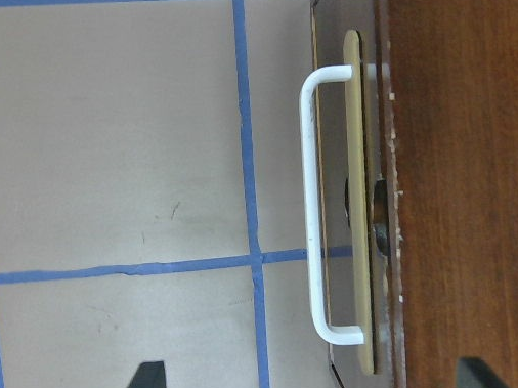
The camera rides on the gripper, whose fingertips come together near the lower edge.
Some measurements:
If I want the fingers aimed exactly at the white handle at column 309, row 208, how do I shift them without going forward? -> Right: 1.1 centimeters, up: 3.6 centimeters.
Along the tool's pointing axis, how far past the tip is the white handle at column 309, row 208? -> Approximately 14.5 centimeters.
